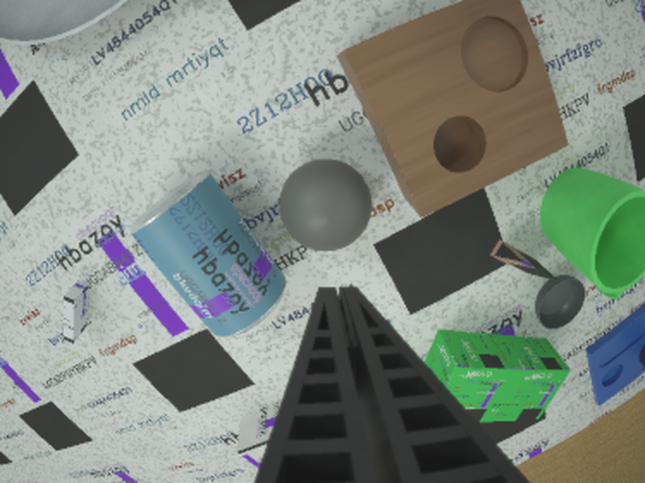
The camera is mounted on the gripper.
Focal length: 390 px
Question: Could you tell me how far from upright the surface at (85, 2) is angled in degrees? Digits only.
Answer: 64

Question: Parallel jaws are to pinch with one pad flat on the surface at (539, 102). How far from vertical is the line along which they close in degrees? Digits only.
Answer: 0

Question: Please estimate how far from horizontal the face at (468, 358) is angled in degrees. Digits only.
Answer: 89

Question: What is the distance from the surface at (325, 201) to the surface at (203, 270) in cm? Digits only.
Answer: 9.3

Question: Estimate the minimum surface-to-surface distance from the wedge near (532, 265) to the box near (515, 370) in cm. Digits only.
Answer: 7.4

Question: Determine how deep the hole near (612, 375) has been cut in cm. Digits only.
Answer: 1.0

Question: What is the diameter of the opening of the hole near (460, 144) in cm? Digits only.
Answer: 3.9

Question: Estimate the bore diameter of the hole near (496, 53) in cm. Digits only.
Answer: 5.2

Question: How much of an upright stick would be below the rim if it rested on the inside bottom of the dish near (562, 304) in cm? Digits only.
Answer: 1.8

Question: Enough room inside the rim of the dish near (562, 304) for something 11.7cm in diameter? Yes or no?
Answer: no

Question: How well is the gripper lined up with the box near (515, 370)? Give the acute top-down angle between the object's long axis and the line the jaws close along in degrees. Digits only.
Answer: 12

